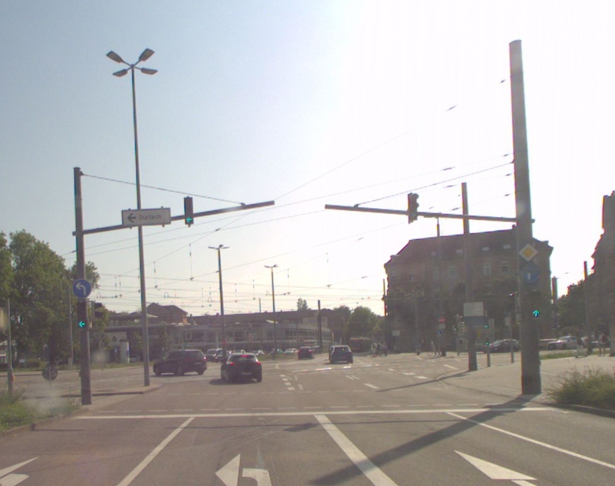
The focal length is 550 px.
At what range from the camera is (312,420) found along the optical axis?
38.7 ft

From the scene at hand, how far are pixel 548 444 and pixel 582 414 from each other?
15.3ft

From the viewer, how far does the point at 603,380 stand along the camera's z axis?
571 inches

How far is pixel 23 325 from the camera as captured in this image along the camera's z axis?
228ft

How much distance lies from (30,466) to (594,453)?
7.92 m

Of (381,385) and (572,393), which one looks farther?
(381,385)

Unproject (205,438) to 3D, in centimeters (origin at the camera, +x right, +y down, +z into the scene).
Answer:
(-179, 335, 917)

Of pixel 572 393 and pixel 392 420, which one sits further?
pixel 572 393

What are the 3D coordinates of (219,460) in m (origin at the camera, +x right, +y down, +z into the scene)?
(-1.20, 2.94, 7.18)

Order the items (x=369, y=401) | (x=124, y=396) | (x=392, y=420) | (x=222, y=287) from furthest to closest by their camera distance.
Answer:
1. (x=222, y=287)
2. (x=124, y=396)
3. (x=369, y=401)
4. (x=392, y=420)

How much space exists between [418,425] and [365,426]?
1.04 meters

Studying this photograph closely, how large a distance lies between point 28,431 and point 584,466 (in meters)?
9.14

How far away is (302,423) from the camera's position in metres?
11.2

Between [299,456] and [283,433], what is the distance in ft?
7.48

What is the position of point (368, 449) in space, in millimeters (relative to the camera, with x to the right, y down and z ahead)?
(903, 3080, 8349)

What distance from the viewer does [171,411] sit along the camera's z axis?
529 inches

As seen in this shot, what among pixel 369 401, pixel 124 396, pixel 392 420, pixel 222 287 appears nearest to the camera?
pixel 392 420

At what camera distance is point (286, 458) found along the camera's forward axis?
7477 mm

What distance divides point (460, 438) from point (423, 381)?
16.3 meters

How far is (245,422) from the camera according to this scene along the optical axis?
37.5 feet

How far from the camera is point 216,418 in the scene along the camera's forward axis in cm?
1205

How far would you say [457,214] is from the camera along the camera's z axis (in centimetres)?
1886

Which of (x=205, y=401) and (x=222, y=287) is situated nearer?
(x=205, y=401)
